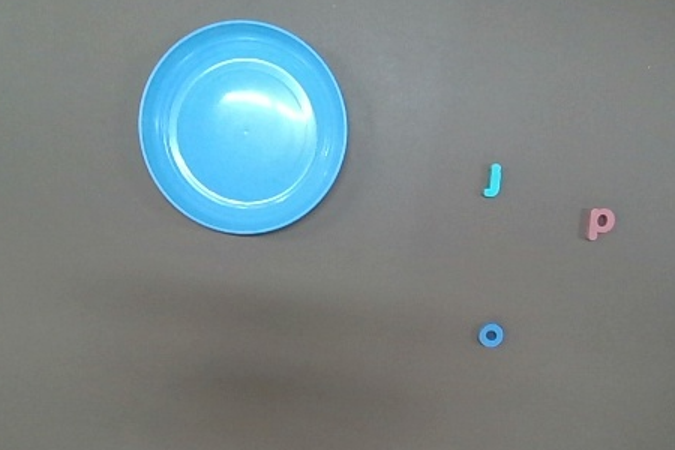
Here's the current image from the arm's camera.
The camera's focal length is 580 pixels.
If the pink letter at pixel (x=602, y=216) were pushed a little toward the left edge of the frame, would it get farther from the centre?
Answer:
No
Gust hitting the pink letter on its centre-facing side: would it move right or left in the photo?
Answer:
Right
